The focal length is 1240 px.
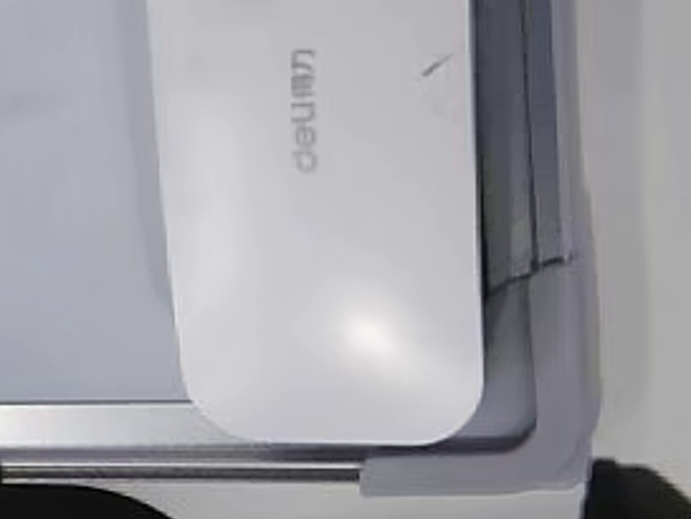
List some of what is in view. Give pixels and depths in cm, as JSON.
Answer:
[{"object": "eraser", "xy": [310, 94], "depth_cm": 23.3}]

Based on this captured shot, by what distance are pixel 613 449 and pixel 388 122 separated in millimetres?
98

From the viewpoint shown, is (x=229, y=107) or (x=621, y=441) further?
(x=621, y=441)

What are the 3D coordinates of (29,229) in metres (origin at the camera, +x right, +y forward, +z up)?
(-0.073, 0.286, 0.007)

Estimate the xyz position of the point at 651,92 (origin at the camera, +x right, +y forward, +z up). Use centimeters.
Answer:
(6.3, 26.2, 3.5)

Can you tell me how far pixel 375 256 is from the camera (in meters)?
0.235

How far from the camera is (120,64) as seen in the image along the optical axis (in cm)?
27.5

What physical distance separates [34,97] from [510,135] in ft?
0.354

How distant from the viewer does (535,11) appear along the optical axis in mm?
254

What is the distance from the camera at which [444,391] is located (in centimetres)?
24.1

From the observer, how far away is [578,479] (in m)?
0.262

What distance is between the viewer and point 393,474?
0.268 m

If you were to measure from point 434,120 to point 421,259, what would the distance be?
0.086 ft

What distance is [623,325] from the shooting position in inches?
10.73

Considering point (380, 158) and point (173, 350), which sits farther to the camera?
point (173, 350)

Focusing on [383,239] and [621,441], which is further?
[621,441]

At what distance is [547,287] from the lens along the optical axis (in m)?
0.255

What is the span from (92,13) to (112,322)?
0.229 feet
